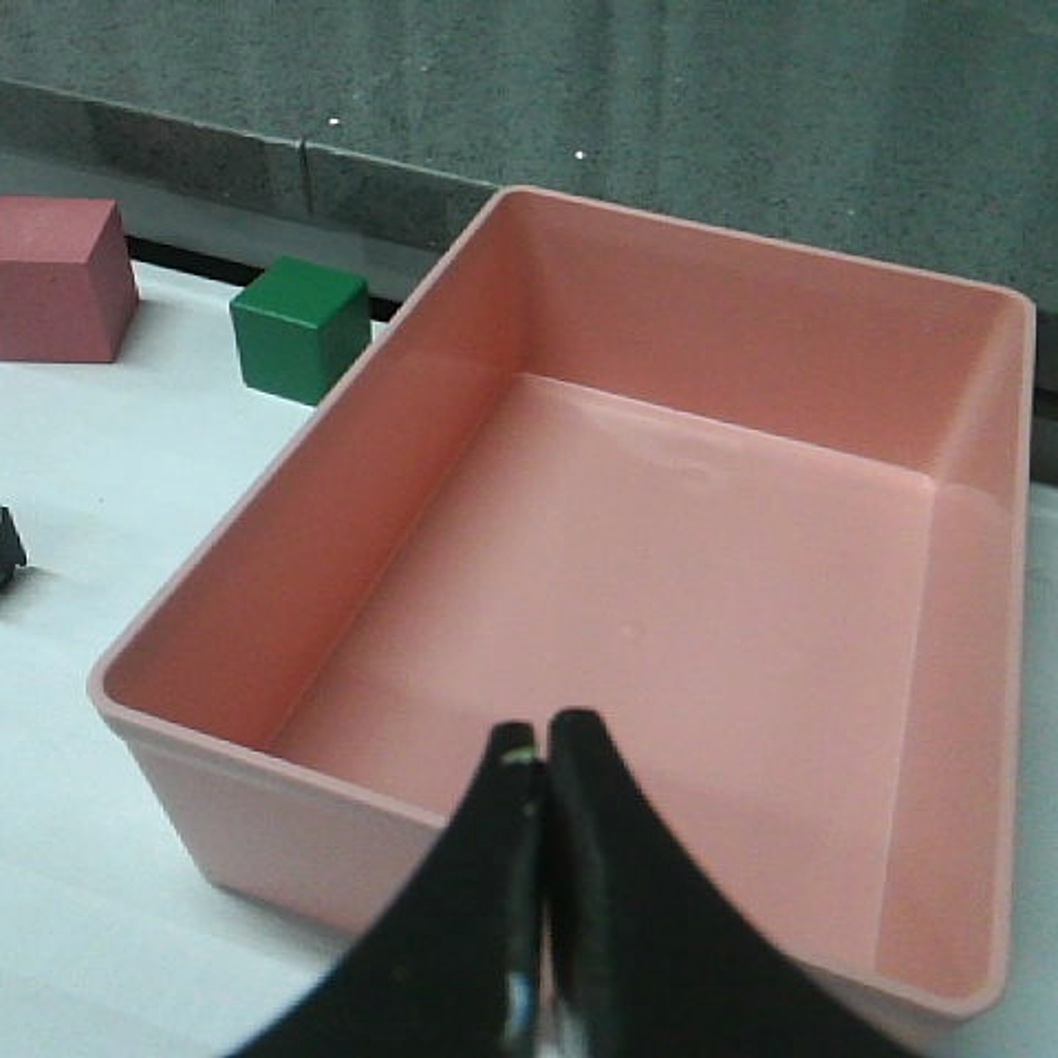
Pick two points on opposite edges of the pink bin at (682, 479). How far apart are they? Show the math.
Real size ≈ 23.9 cm
Edges: (229, 517), (1018, 674)
Size in the image = sqrt((1018 - 229)^2 + (674 - 517)^2) = 804 px
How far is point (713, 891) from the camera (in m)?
0.08
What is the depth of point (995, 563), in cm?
36.8
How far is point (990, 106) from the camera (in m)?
0.63
